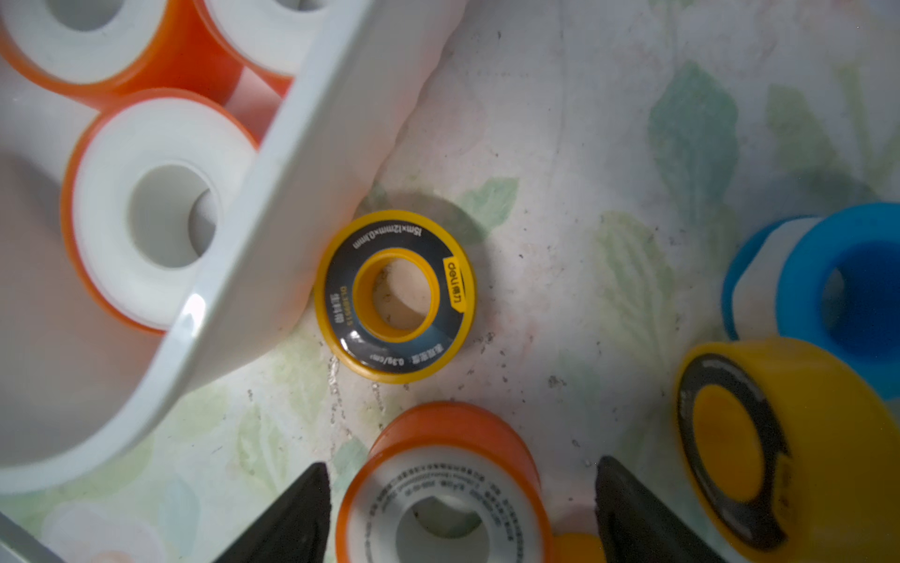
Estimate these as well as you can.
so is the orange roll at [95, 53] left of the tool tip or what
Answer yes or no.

Yes

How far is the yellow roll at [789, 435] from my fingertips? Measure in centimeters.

8.1 cm away.

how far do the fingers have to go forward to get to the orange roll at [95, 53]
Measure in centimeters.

I'd say 5.2 cm.

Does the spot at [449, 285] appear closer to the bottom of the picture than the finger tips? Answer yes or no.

No.

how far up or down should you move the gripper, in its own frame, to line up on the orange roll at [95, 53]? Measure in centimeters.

It's 10.5 cm up.

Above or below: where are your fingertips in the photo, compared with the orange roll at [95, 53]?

The fingertips appear below the orange roll at [95, 53] in the photo.

